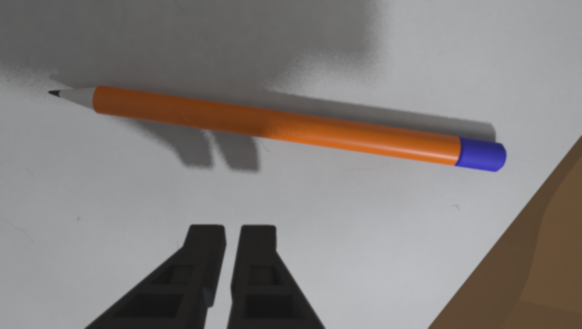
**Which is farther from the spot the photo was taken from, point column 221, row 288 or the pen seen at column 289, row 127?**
That would be point column 221, row 288.

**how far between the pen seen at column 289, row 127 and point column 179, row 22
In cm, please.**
I get 4.0 centimeters.

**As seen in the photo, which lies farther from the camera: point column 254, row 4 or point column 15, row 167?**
That's point column 15, row 167.

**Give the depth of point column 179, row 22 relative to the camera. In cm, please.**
Roughly 10.4 centimeters from the viewpoint.

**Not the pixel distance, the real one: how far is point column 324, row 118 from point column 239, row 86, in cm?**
Somewhere around 2.5 centimeters.

